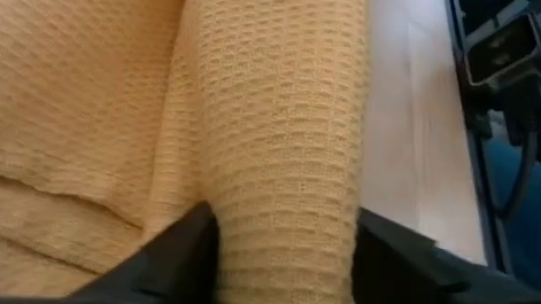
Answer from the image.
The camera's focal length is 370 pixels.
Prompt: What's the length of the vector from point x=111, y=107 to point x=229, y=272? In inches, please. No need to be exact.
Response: 3 inches.

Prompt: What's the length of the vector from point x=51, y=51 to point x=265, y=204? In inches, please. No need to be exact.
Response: 3 inches.

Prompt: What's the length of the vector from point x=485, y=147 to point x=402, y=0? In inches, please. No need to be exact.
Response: 5 inches.

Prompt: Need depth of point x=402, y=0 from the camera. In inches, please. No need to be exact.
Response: 12 inches.

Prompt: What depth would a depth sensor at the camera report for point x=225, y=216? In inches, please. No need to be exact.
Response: 3 inches.

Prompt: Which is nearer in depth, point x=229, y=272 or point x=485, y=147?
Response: Point x=229, y=272.

